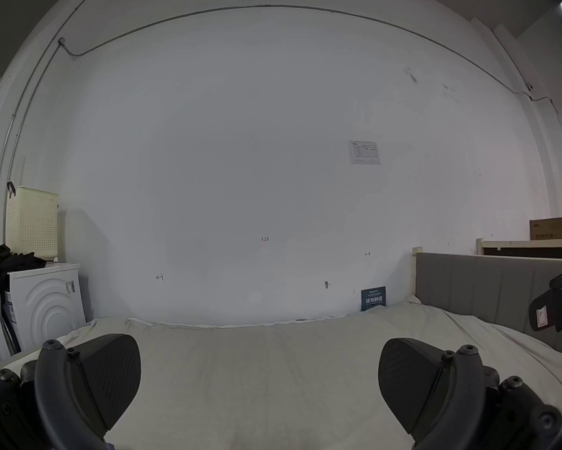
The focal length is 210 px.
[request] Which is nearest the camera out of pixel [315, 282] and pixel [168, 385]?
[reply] Pixel [168, 385]
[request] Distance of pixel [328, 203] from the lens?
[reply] 1.23 m
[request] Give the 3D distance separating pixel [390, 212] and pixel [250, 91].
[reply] 1.20 m
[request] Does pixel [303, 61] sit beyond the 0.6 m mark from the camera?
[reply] Yep
